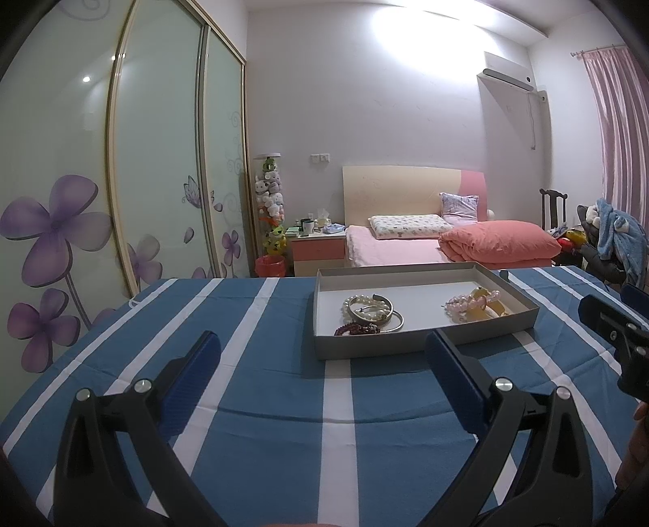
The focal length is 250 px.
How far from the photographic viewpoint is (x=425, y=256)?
145.2 centimetres

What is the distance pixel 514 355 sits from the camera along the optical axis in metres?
0.23

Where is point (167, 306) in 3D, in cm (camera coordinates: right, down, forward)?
(-29.5, 7.9, 39.8)

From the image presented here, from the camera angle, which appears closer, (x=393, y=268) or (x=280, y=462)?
(x=280, y=462)

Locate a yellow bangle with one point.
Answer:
(473, 303)

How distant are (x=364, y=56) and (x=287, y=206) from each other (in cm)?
172.5

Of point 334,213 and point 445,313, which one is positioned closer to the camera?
point 445,313

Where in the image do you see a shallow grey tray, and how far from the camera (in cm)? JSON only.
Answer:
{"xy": [406, 345], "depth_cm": 26.1}

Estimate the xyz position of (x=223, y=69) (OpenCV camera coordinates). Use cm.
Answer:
(-80.0, -155.8, 141.5)

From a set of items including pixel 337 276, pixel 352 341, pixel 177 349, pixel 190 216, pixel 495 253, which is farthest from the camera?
pixel 190 216

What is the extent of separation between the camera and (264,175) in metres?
2.00

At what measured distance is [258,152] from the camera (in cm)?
211.3

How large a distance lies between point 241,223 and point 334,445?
2064 mm

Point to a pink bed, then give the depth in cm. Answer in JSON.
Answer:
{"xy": [446, 243], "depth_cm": 148.3}

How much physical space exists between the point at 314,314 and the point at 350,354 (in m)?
0.07

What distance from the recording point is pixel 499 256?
3.471ft

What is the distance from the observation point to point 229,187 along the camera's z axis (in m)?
1.78

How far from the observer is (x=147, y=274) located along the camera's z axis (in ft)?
2.91

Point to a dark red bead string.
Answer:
(357, 329)

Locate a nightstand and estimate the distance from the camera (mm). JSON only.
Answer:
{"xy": [318, 247], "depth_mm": 2026}

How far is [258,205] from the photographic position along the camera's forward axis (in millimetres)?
2079

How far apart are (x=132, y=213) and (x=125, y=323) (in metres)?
0.70
